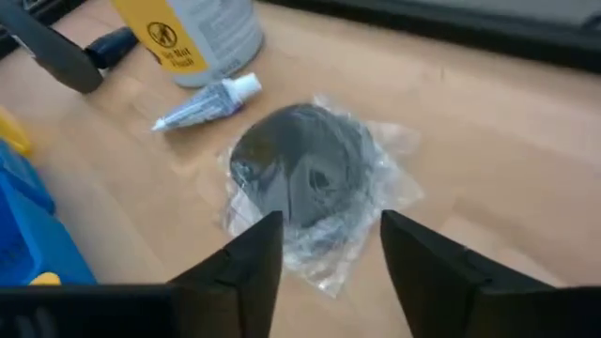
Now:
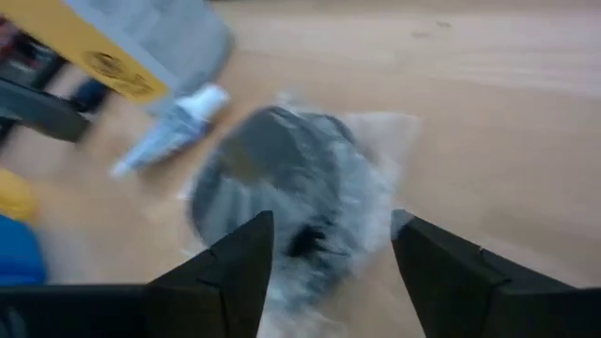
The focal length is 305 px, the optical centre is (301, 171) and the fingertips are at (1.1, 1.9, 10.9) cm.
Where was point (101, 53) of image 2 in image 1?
[166, 25]
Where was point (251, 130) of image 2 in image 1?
[286, 119]
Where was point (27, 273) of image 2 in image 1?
[36, 203]
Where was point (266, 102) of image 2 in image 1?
[294, 98]
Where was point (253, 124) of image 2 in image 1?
[288, 114]
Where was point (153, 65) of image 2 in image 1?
[203, 45]
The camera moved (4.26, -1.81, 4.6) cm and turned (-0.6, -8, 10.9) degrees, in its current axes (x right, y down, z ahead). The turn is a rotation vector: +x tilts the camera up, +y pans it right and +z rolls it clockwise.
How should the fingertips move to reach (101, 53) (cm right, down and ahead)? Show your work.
In image 1: (166, 25)
Lens distortion: small
Without the rotation = (166, 25) rotated by (0.6, 8, -10.9) degrees = (190, 52)
Shift in x = 190 - 101 = 89 px
Pixels from centre = 190 - 301 = -111 px
Depth = (focal length · move right - pixels from centre · move ahead) / shift = (305 · 4.26 - (-111) · 4.6) / 89 = (1299.3 - (-510.6)) / 89 = 1809.9 / 89 = 20.3 cm
Right of the camera ≈ -13.5 cm
Down from the camera ≈ -8.0 cm
Offset = (right, down, depth) - fingertips = (-13.5, -8.0, 20.3) - (1.1, 1.9, 10.9) = (-14.6, -9.9, 9.4) cm
Would the fingertips close on that exact spot? no
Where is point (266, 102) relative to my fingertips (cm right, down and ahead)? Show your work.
In image 1: (294, 98)
Lens distortion: small
Without the rotation = (294, 98) rotated by (0.6, 8, -10.9) degrees = (322, 93)
Shift in x = 322 - 266 = 56 px
Pixels from centre = 322 - 301 = 21 px
Depth = (focal length · move right - pixels from centre · move ahead) / shift = (305 · 4.26 - 21 · 4.6) / 56 = (1299.3 - 96.6) / 56 = 1202.7 / 56 = 21.5 cm
Right of the camera = (x - centre x) · depth / focal length = (266 - 301) · 21.5 / 305 = -2.5 cm
Down from the camera = (y - centre y) · depth / focal length = (102 - 171) · 21.5 / 305 = -4.9 cm
Offset = (right, down, depth) - fingertips = (-2.5, -4.9, 21.5) - (1.1, 1.9, 10.9) = (-3.6, -6.8, 10.6) cm
Would the fingertips close on that exact spot? no
